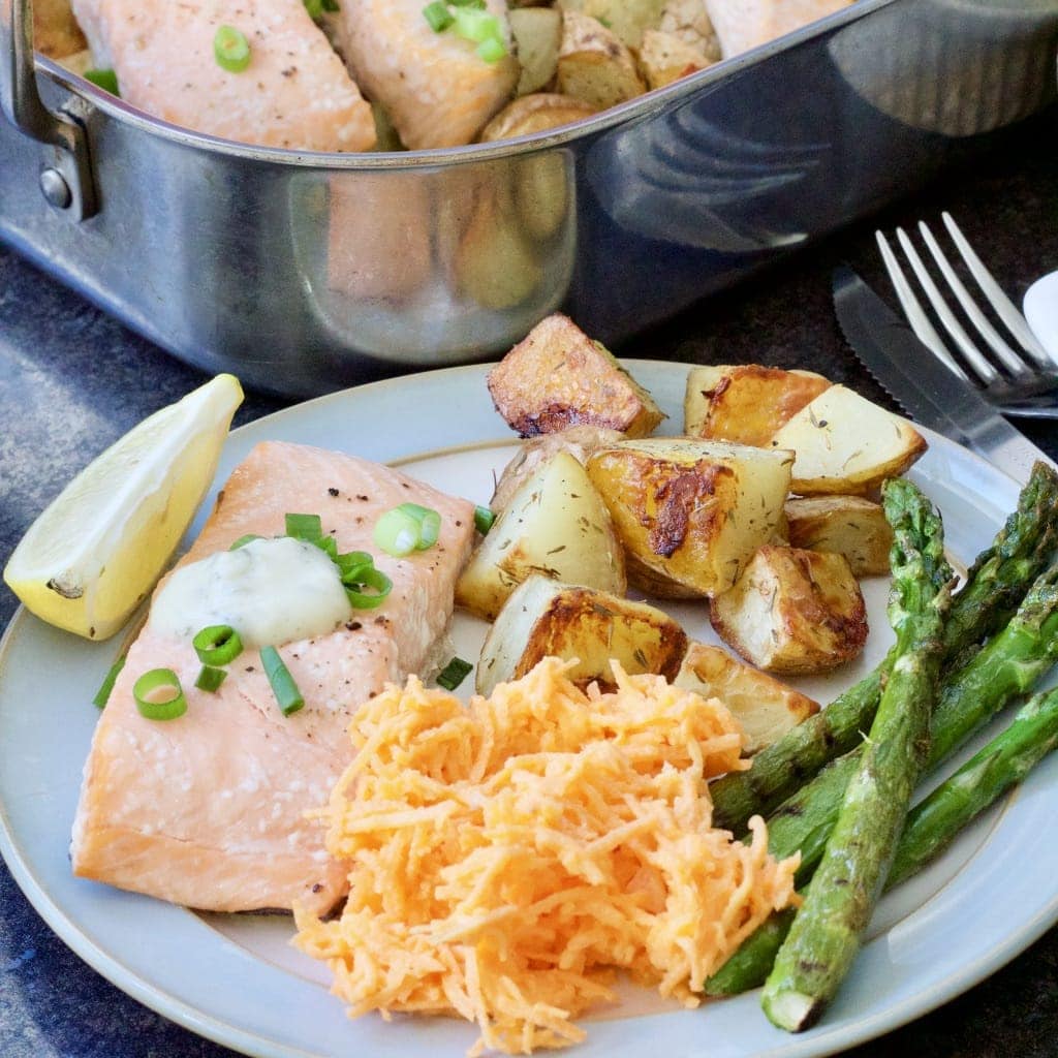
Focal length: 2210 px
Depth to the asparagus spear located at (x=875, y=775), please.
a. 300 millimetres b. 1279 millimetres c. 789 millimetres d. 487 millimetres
d.
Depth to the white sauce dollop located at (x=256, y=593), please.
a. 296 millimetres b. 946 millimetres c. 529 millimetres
c.
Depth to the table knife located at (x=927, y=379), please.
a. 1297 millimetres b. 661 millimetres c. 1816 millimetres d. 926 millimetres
b.
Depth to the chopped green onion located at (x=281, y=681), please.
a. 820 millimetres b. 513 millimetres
b.
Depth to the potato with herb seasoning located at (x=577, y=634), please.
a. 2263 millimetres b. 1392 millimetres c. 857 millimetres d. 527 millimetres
d.
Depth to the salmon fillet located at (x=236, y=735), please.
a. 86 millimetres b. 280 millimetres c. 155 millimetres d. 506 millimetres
d.
